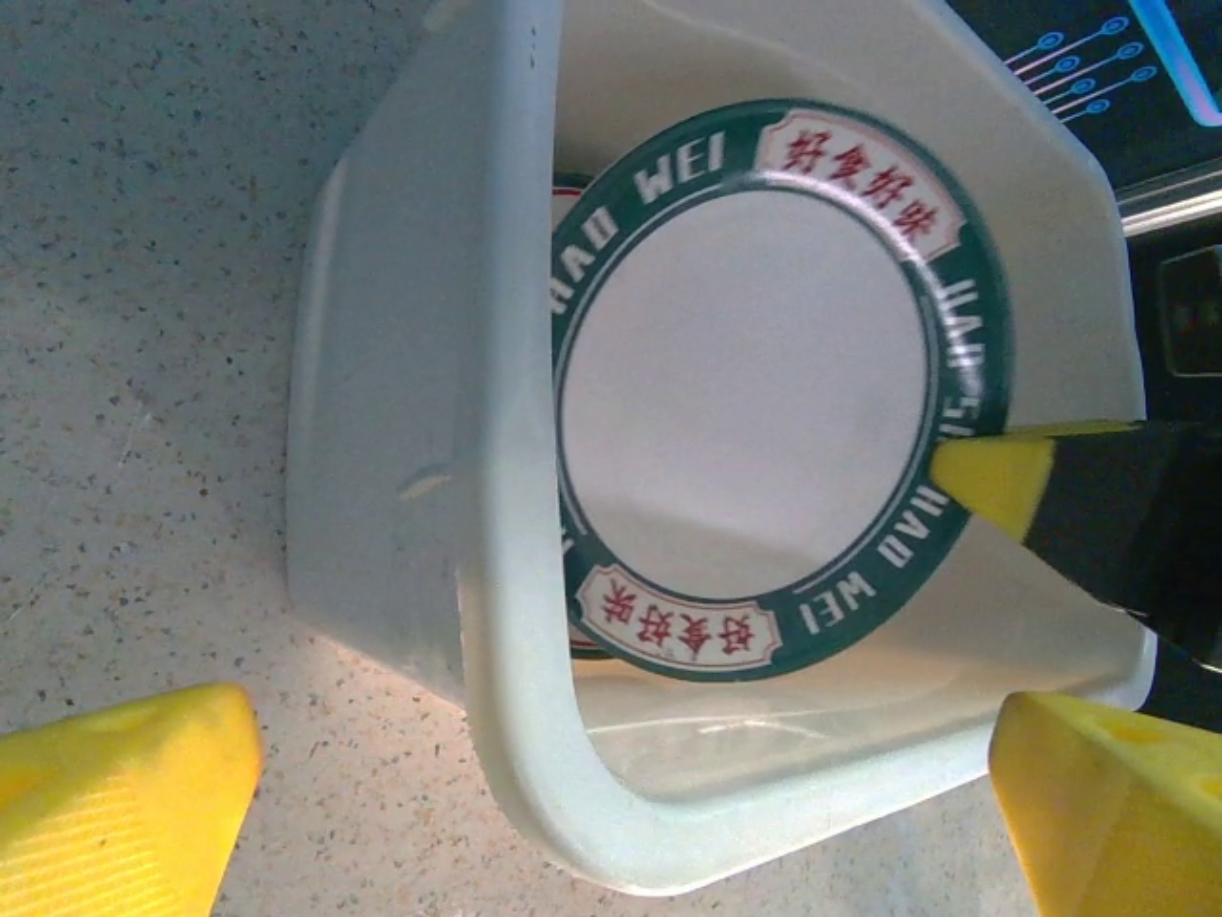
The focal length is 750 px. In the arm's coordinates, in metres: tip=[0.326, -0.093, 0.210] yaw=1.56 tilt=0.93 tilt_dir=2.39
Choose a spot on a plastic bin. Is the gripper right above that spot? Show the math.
Plastic bin: at (655, 784)
Going straight down, the gripper lands at: (522, 708)
Error right in the image ~ 0.035 m
Error up in the image ~ -0.018 m
Image right, in the arm's axes = (cos(yaw), sin(yaw)) = (cos(1.56), sin(1.56)) = (0.011, 1.000)
Image up, in the arm's axes = (-sin(yaw), cos(yaw)) = (-1.000, 0.011)
Move = error right * image right + error up * image up = 0.035 * (0.011, 1.000) + (-0.018) * (-1.000, 0.011) = (0.018, 0.035) m
Target = tip + move = (0.326, -0.093) + (0.018, 0.035) = (0.344, -0.058) m
Distance to move = sqrt(0.018**2 + 0.035**2) = 0.039 m
Lined up (within 0.02 m)? 0.039 >= 0.02, so no
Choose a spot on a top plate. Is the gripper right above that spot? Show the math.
Top plate: at (783, 314)
Going straight down, the gripper lands at: (522, 708)
Error right in the image ~ 0.132 m
Error up in the image ~ 0.105 m
Image right, in the arm's axes = (cos(yaw), sin(yaw)) = (cos(1.56), sin(1.56)) = (0.011, 1.000)
Image up, in the arm's axes = (-sin(yaw), cos(yaw)) = (-1.000, 0.011)
Move = error right * image right + error up * image up = 0.132 * (0.011, 1.000) + 0.105 * (-1.000, 0.011) = (-0.104, 0.133) m
Target = tip + move = (0.326, -0.093) + (-0.104, 0.133) = (0.222, 0.040) m
Distance to move = sqrt((-0.104)**2 + 0.133**2) = 0.169 m
Lined up (within 0.02 m)? 0.169 >= 0.02, so no
